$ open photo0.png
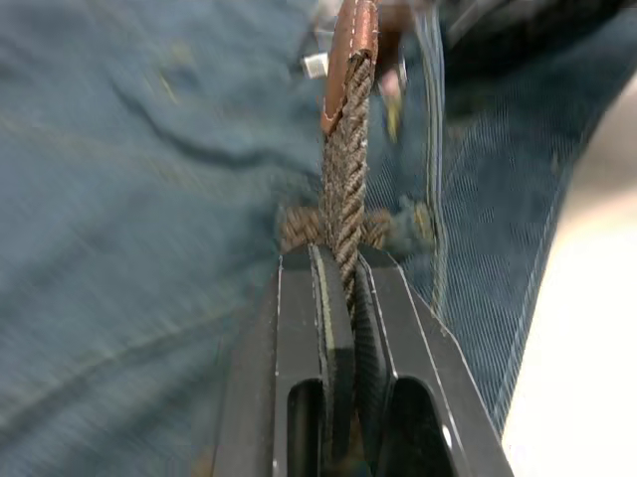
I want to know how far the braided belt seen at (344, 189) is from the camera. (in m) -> 0.08
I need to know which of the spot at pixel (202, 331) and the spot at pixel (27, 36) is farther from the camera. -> spot at pixel (27, 36)
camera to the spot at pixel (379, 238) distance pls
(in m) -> 0.13
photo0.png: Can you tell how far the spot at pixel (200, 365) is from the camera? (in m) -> 0.13
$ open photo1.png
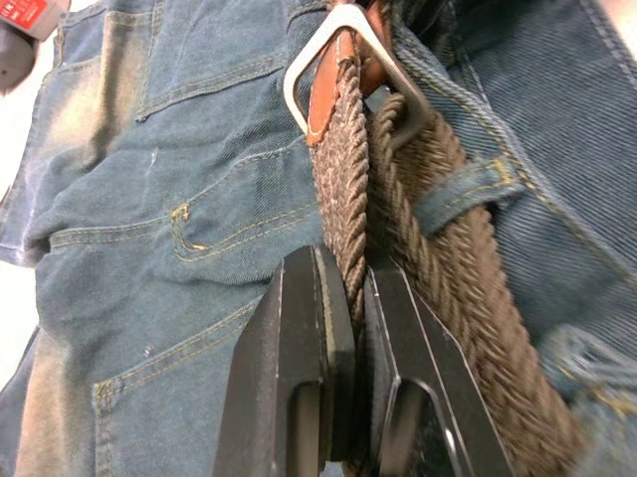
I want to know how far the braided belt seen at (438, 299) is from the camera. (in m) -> 0.09
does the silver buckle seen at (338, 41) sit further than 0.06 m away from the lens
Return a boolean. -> true
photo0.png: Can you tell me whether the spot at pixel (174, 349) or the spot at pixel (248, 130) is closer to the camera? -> spot at pixel (174, 349)
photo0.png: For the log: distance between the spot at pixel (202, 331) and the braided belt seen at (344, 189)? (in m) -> 0.08
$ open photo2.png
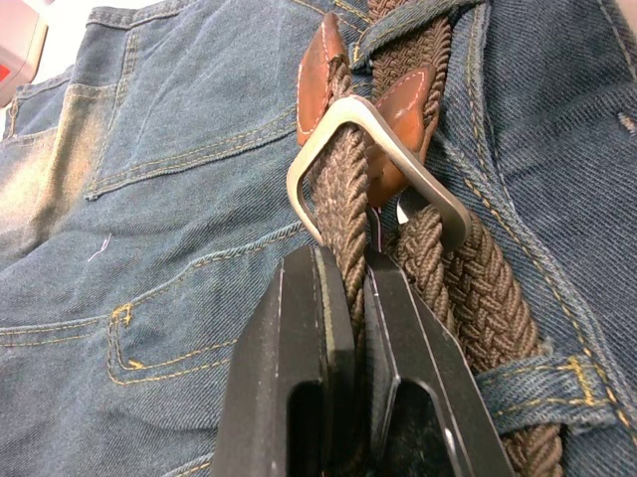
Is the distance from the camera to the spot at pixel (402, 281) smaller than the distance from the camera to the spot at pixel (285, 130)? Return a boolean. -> true
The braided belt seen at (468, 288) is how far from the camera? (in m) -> 0.09
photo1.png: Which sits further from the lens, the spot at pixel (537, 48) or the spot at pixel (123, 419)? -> spot at pixel (123, 419)
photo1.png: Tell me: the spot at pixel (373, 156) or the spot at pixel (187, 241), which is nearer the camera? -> spot at pixel (373, 156)
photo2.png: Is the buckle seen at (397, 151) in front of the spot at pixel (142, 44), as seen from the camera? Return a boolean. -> true
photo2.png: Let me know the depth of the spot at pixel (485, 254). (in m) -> 0.09
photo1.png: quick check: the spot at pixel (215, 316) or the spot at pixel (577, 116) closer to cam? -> spot at pixel (577, 116)
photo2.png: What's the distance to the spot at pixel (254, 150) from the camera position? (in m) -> 0.19
